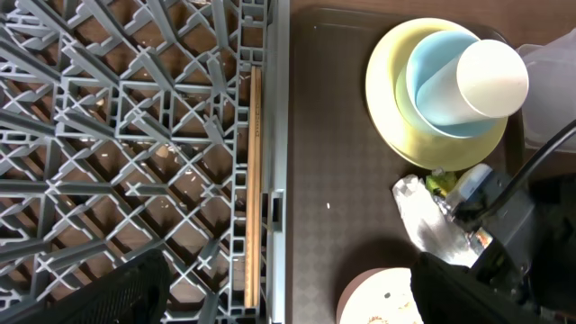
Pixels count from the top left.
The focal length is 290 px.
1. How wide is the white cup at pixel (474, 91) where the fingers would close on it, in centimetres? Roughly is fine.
7 cm
